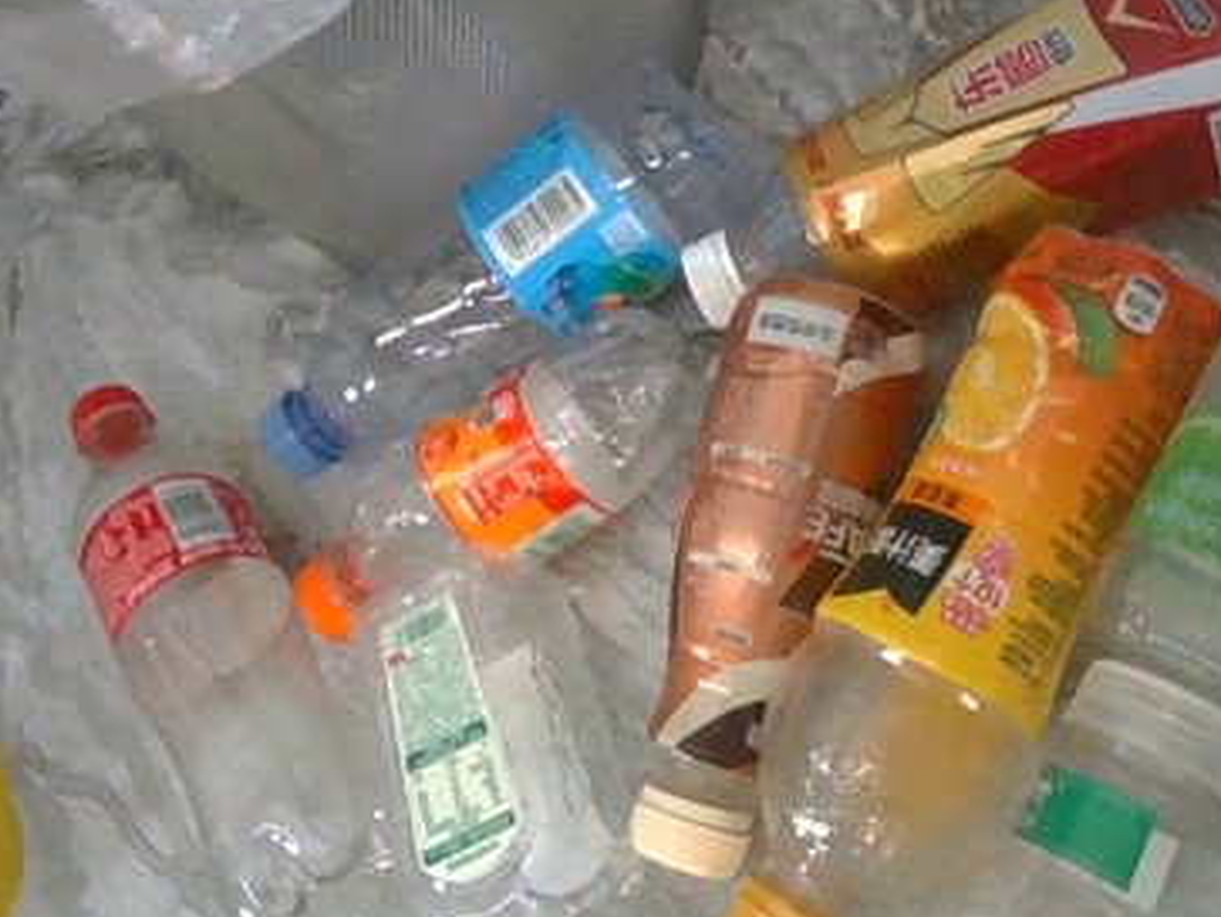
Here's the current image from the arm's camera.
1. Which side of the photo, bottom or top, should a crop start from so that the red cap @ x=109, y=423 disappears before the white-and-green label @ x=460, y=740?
top
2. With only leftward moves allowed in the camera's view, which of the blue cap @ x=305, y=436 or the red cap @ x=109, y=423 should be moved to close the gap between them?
the blue cap
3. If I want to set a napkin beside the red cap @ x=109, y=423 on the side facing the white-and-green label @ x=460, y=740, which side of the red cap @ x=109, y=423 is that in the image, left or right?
right
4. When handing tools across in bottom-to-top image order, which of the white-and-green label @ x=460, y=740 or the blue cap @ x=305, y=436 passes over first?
the white-and-green label
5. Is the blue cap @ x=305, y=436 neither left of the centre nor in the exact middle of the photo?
no
